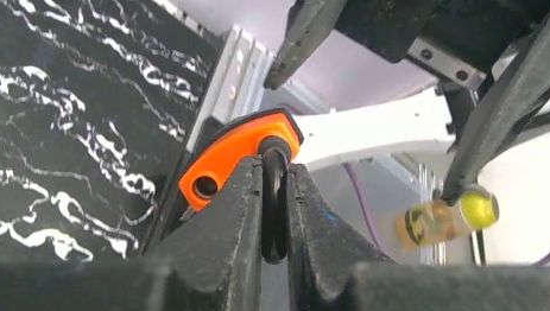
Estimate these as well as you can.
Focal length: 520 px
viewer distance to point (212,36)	79 cm
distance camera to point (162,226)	61 cm
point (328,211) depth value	10 cm
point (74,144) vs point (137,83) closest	Point (74,144)
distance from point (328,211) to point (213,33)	73 cm
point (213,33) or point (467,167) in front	Point (467,167)
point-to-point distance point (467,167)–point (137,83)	54 cm
